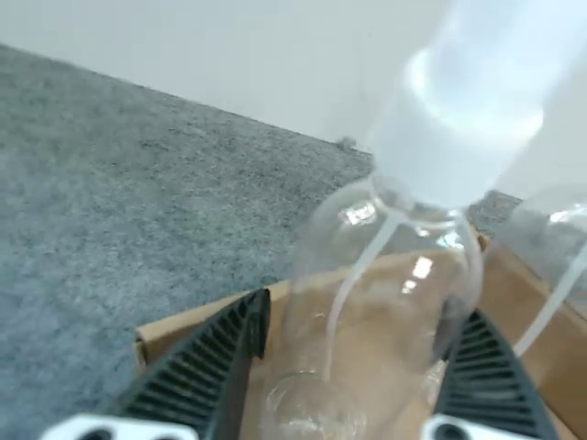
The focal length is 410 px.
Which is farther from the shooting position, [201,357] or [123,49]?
[123,49]

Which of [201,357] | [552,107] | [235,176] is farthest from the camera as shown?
[552,107]

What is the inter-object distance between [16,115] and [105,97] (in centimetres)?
5.5

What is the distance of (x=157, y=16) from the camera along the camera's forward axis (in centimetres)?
27.5

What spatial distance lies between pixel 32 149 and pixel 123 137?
0.048m

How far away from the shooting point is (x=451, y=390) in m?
0.088

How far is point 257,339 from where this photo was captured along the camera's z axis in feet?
0.353

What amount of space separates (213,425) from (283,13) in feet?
0.827

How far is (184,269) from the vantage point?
0.618ft

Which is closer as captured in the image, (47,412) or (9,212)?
(47,412)

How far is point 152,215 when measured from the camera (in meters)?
0.208

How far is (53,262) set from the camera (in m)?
0.175

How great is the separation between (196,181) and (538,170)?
242 mm

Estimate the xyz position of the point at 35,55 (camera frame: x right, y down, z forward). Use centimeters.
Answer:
(-19.4, -11.9, 29.7)

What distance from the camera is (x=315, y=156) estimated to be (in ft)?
0.944

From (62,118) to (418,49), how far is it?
224mm

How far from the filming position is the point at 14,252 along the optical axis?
17.3 cm

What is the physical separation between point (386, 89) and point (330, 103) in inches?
1.56

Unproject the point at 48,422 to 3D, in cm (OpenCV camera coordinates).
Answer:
(-8.1, 6.4, 13.0)

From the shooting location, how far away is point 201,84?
29.9 cm

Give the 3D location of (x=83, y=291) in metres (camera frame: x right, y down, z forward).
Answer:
(-0.089, 0.029, 0.168)

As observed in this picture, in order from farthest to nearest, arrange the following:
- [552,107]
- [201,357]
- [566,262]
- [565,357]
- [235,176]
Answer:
[552,107] > [235,176] > [565,357] > [566,262] > [201,357]

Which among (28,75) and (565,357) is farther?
(28,75)
